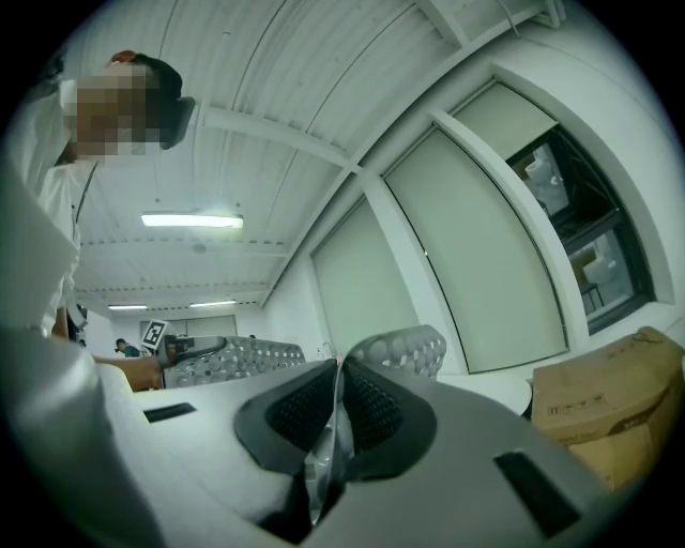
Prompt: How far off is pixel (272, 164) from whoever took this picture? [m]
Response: around 1.61 metres

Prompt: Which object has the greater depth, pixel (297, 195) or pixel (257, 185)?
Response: pixel (297, 195)

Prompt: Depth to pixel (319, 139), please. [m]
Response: around 1.49 metres

